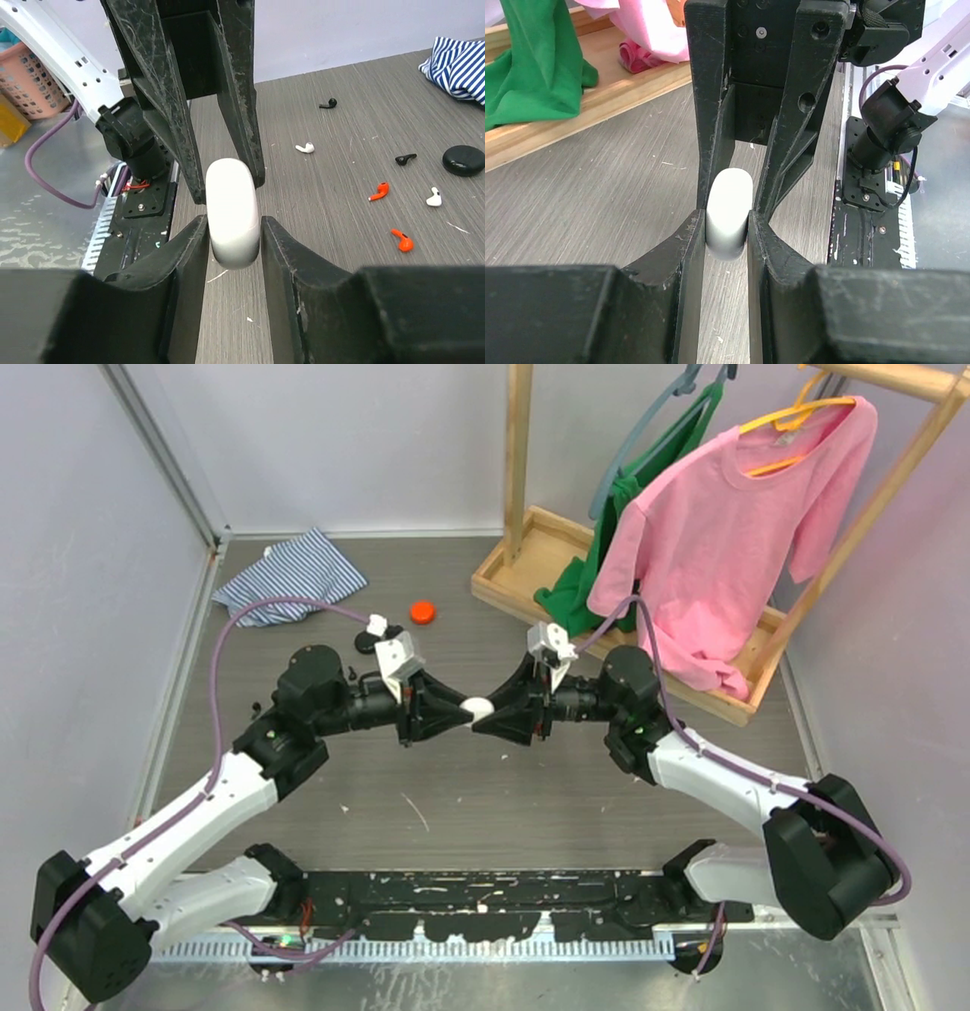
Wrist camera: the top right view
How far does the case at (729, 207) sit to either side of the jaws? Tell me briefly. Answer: 0.3 centimeters to the right, roughly.
